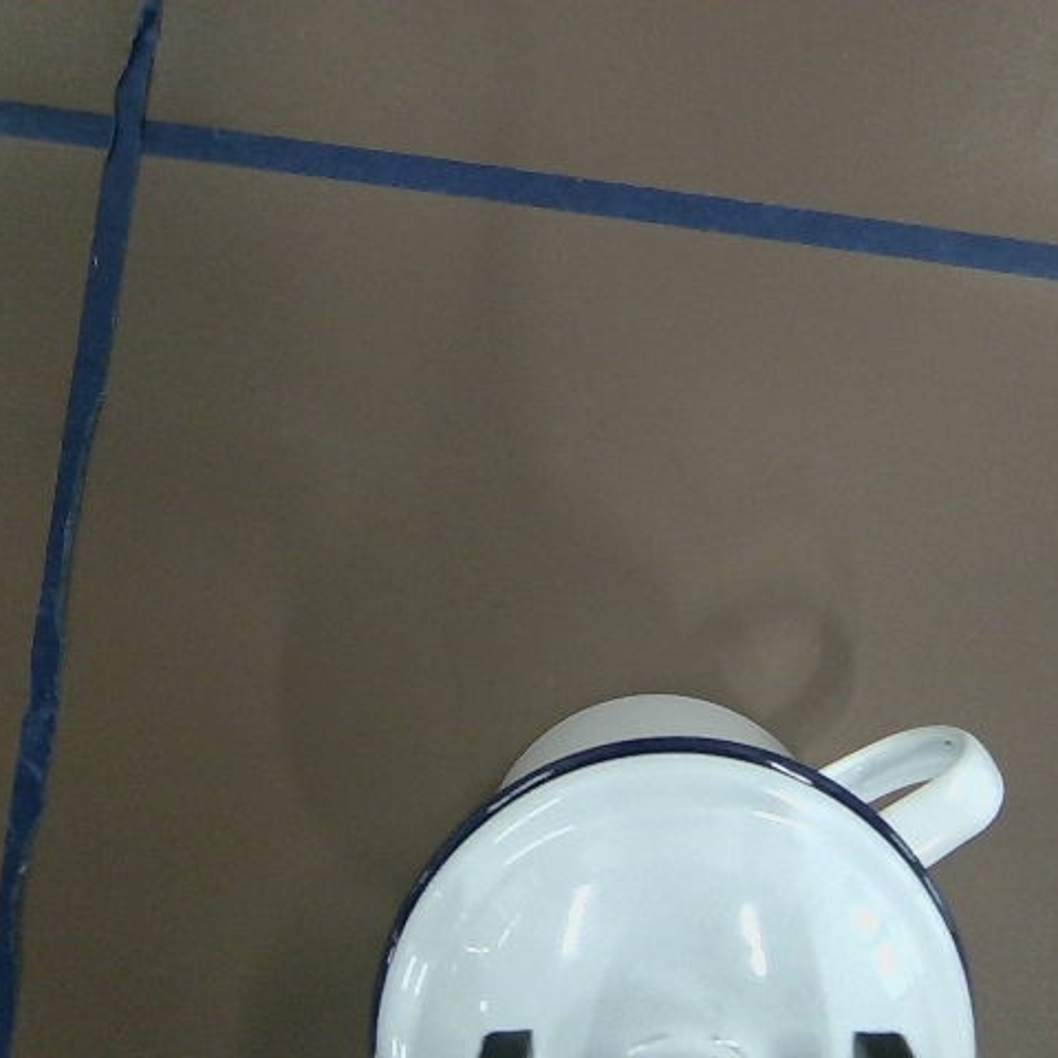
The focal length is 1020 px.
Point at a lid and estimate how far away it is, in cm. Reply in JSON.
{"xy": [657, 898], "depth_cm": 16.5}
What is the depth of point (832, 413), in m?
0.286
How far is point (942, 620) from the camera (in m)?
0.286
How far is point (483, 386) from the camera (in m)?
0.286
